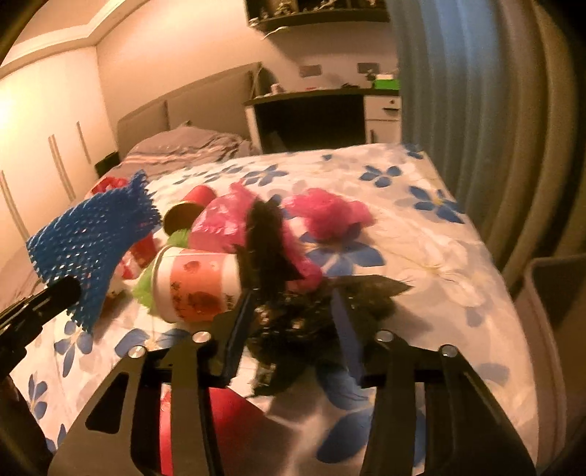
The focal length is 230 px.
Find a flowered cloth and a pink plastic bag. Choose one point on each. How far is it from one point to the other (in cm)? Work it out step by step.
Flowered cloth: pixel (422, 242), depth ≈ 24.0 cm
Pink plastic bag: pixel (328, 215), depth ≈ 23.8 cm
Offset across the image ≈ 12.0 cm
Depth offset = 24.0 - 23.8 = 0.2 cm
Distance = sqrt(offset across the image^2 + depth offset^2) = sqrt(12.0^2 + 0.2^2) = 12.0 cm
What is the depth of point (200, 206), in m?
0.279
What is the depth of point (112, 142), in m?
2.127
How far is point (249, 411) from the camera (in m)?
0.097
